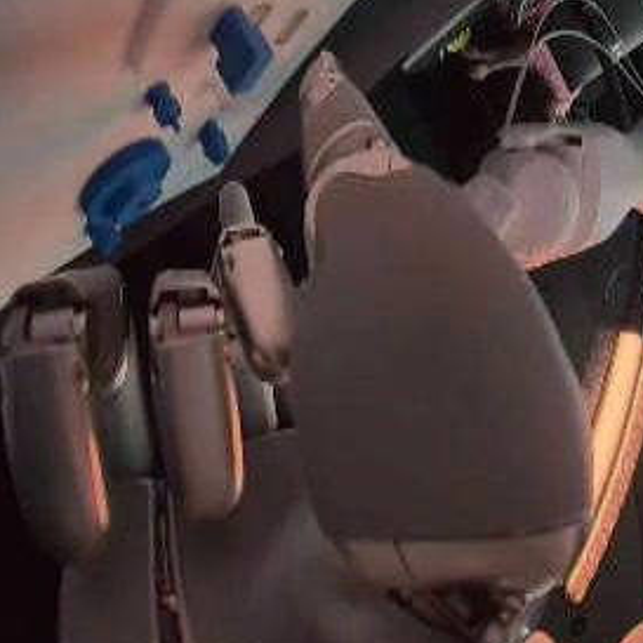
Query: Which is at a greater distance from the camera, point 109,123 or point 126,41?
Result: Point 109,123 is farther.
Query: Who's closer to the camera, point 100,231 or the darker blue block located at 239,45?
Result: The darker blue block located at 239,45, by the look of it.
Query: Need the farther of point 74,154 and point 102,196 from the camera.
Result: It would be point 102,196.
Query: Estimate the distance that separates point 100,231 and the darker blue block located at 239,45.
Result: ~14.6 centimeters
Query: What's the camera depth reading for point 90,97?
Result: Somewhere near 9.2 centimeters.
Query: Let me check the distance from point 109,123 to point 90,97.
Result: Roughly 2.6 centimeters in a straight line.
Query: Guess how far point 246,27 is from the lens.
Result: Estimated at 10.1 centimeters.
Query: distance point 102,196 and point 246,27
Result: Roughly 11.1 centimeters in a straight line.
